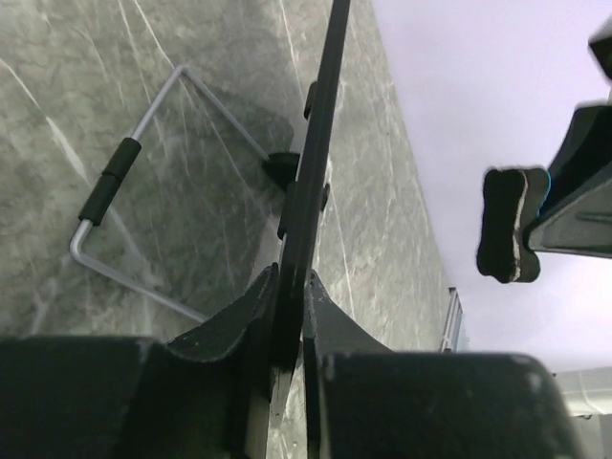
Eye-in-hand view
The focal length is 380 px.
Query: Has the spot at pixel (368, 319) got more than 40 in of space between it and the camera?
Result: no
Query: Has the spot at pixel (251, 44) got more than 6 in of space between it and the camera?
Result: yes
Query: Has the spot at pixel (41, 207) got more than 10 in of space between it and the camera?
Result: no
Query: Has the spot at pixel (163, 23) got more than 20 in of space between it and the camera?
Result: no
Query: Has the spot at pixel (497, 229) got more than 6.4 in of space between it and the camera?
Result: yes
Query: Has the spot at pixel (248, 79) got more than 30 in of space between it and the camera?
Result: no
